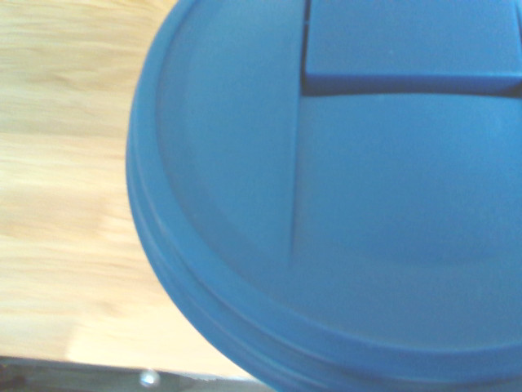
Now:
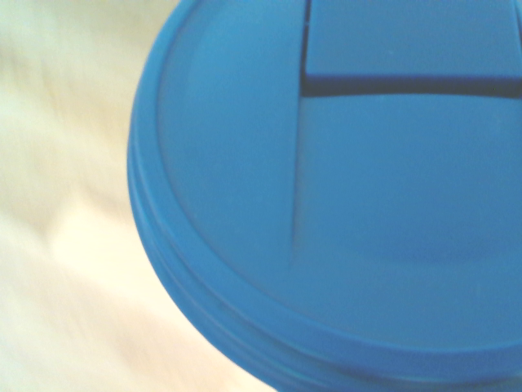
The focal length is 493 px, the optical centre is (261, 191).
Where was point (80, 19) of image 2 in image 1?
out of view
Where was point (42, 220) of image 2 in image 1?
out of view
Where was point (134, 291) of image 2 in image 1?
[24, 200]
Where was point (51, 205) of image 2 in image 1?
out of view
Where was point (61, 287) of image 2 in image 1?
out of view
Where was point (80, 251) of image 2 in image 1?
out of view
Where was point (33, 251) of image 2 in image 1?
out of view
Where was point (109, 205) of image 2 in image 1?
out of view
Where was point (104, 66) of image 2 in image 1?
out of view
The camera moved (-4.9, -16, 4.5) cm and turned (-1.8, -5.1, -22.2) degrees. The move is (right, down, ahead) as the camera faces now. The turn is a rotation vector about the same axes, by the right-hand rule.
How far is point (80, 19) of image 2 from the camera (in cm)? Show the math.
In image 1: out of view, so can't triangulate
Estimated depth ~ 50.6 cm
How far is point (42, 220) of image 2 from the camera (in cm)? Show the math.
In image 1: out of view, so can't triangulate
Estimated depth ~ 43.5 cm
